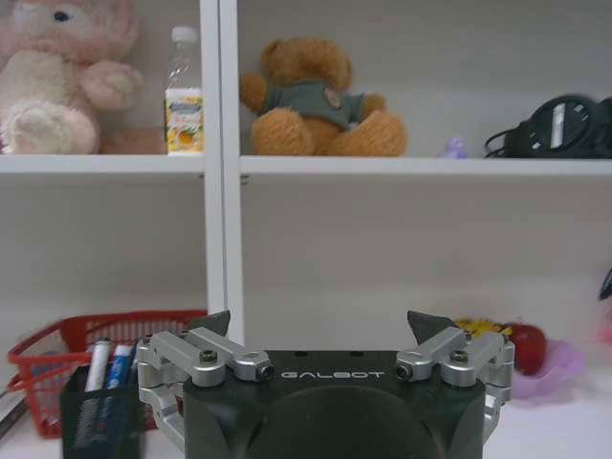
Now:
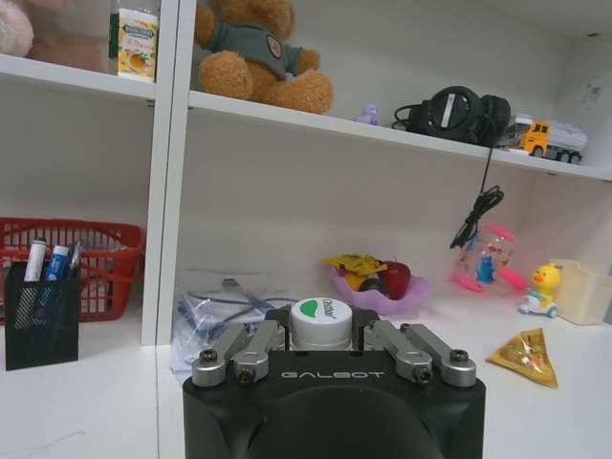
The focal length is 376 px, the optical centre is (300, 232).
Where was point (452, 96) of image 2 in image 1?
[561, 107]
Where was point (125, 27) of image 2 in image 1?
[172, 106]
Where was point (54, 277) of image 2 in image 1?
[116, 383]
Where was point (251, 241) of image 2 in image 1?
[337, 314]
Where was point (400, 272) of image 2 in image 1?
[530, 336]
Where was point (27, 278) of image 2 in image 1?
[88, 387]
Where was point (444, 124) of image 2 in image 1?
[555, 143]
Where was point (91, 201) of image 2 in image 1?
[165, 289]
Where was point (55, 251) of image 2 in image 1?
[117, 352]
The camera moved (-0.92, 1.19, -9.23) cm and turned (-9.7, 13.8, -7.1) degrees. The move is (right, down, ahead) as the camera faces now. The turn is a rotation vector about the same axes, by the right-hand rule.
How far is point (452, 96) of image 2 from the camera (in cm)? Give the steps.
Same point in image 1: (561, 107)
Lens distortion: small
With the camera's turn undone = (561, 107) rotated by (9.7, -13.8, 7.1) degrees = (471, 80)
Shift in x = 471 - 452 = 19 px
Pixels from centre = 471 - 300 = 171 px
Depth = (focal length × move right - pixels from centre × move ahead) / shift = (376 × (-0.92) - 171 × (-9.23)) / 19 = (-345.92 - (-1578.33)) / 19 = 1232.41 / 19 = 64.9 cm
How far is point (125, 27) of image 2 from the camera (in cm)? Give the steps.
Same point in image 1: (172, 106)
Lens distortion: small
With the camera's turn undone = (172, 106) rotated by (9.7, -13.8, 7.1) degrees = (68, -17)
Shift in x = 68 - 125 = -57 px
Pixels from centre = 68 - 300 = -232 px
Depth = (focal length × move right - pixels from centre × move ahead) / shift = (376 × (-0.92) - (-232) × (-9.23)) / (-57) = (-345.92 - 2141.36) / (-57) = -2487.28 / (-57) = 43.6 cm
